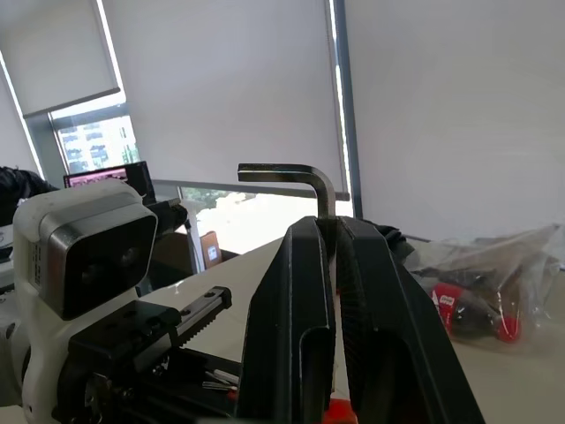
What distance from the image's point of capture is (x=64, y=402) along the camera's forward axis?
4.98 inches

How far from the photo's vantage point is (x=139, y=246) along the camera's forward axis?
5.41 inches

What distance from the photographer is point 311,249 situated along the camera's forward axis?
75mm

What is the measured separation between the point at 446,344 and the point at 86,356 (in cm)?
12.1

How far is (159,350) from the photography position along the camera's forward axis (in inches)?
5.48

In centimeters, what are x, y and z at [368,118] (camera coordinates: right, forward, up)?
(23.3, 89.9, 23.7)

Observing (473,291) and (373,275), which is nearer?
(373,275)

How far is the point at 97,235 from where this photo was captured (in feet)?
0.383

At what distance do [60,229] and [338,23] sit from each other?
0.905 metres

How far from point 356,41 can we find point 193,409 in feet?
2.990

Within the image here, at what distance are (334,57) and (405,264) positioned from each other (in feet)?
1.990

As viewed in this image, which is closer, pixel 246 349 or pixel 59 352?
pixel 246 349

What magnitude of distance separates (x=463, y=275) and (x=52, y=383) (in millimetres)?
453

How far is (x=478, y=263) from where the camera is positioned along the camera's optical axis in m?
0.460

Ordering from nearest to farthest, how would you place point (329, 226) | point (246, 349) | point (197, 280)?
point (246, 349), point (329, 226), point (197, 280)

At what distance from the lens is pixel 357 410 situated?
0.229 ft

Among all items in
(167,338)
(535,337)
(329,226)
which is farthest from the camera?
(535,337)

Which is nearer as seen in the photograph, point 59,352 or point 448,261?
point 59,352

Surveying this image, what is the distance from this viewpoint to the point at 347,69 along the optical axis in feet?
2.909

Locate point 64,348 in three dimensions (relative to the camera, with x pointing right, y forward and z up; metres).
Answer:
(-0.081, 0.131, -0.052)

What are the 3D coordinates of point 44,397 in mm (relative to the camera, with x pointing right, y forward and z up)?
(-86, 127, -68)

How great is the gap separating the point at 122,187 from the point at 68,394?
0.257 feet

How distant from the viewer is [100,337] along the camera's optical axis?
128mm
